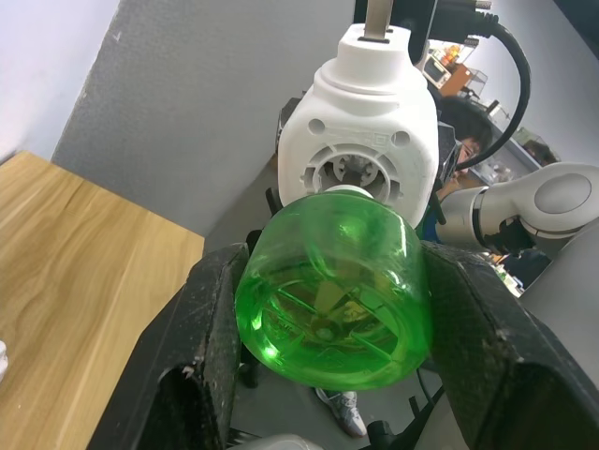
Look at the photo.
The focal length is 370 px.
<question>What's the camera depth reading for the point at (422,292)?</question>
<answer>80mm</answer>
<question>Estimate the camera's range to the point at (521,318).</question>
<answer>62mm</answer>
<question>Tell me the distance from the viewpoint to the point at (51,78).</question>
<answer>505mm</answer>
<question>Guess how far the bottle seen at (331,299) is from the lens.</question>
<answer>79mm</answer>
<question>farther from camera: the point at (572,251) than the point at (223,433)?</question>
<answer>yes</answer>
